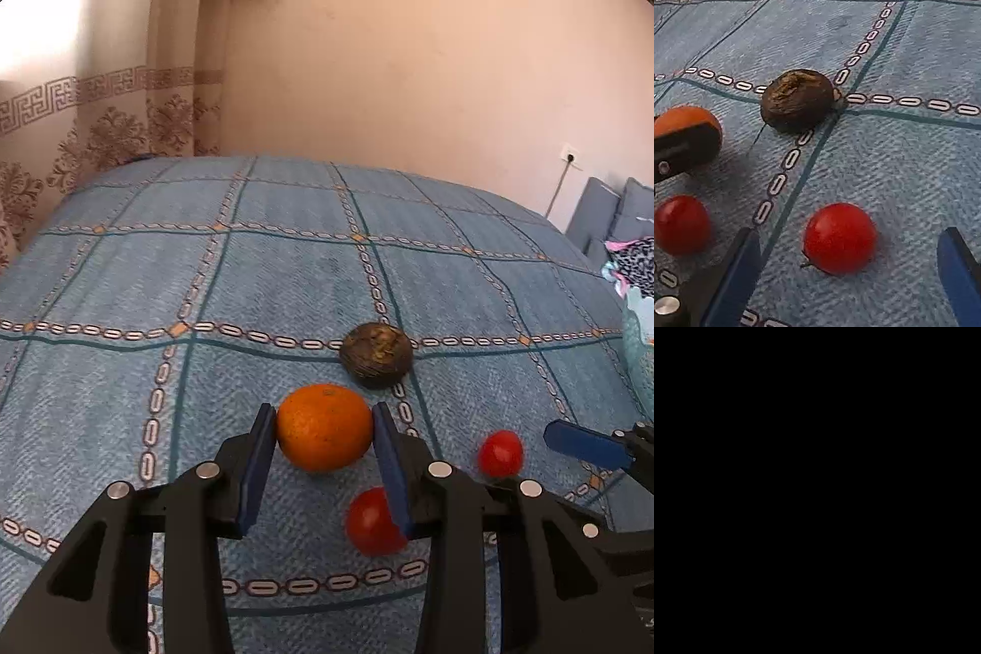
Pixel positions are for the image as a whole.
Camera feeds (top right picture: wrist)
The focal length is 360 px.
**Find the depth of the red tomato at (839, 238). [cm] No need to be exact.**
13 cm

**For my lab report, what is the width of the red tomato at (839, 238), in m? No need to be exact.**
0.03 m

